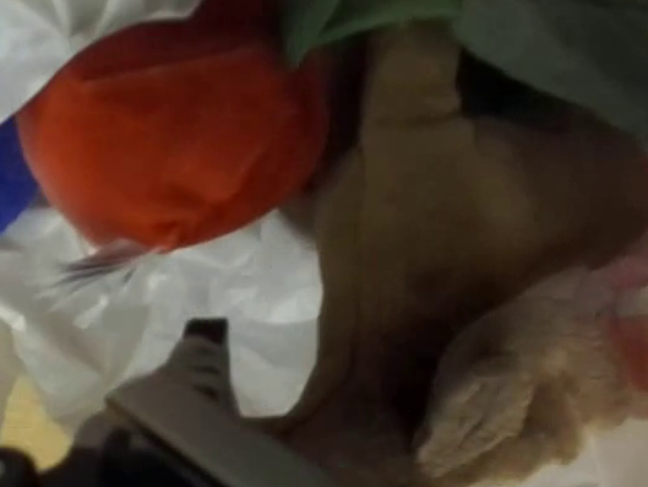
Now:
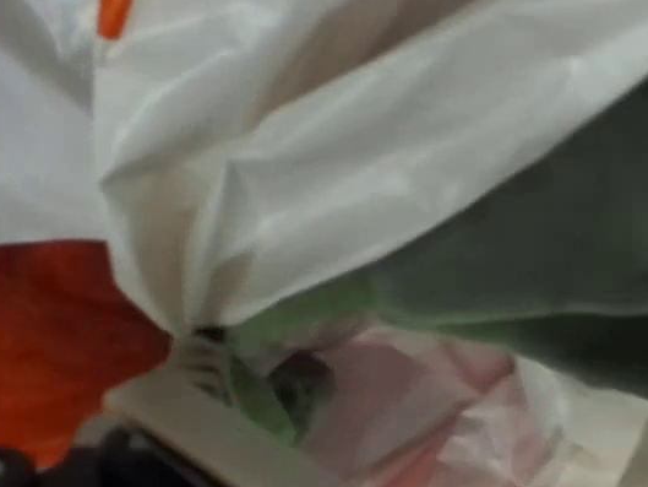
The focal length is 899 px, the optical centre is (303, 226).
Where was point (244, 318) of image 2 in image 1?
moved
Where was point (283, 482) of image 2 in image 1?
on the gripper
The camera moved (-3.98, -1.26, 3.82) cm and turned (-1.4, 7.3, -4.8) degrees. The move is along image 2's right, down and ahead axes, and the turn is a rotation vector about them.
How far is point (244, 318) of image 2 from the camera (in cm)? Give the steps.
Match in image 1: it moved, so can't triangulate
Depth by eye ≈ 14.6 cm
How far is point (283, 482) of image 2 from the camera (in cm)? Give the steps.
Match in image 1: it moves with the camera, so can't triangulate
Depth by eye ≈ 9.7 cm
